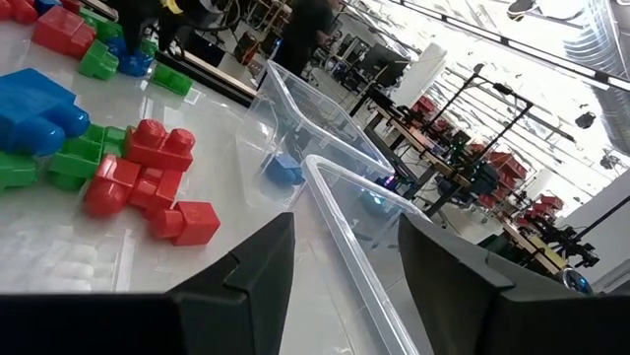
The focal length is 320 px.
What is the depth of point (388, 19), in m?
5.12
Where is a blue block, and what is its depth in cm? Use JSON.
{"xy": [42, 118], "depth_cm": 24.2}
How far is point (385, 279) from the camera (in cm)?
37.5
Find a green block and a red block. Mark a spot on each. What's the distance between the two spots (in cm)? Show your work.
Green block: pixel (167, 77), depth: about 56.7 cm
Red block: pixel (158, 149), depth: about 32.8 cm
Offset in the image plane: about 18.1 cm
Depth offset = 56.7 - 32.8 = 23.9 cm
Total distance = sqrt(offset in the image plane^2 + depth offset^2) = sqrt(18.1^2 + 23.9^2) = 30.0 cm
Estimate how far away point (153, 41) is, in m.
0.65
